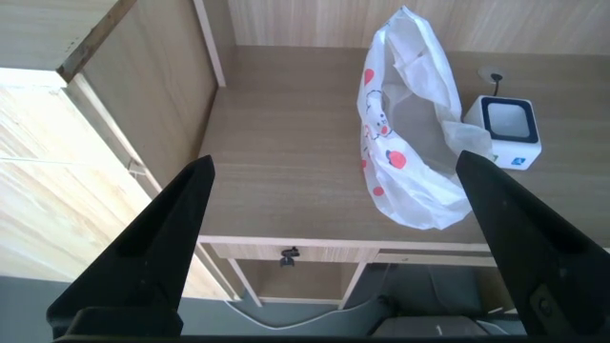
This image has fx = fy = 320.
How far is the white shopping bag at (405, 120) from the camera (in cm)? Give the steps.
Real size ≈ 27.1 cm
Opposite edges: (368, 52), (460, 220)
Size in pixels = √((460 - 368)² + (220 - 52)²) = 192 px
Depth = focal length × real size / size in pixels = 320 × 27.1 / 192 = 45.2 cm
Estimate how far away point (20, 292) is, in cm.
110.1
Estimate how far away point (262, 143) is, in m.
0.570
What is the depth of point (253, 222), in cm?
48.2
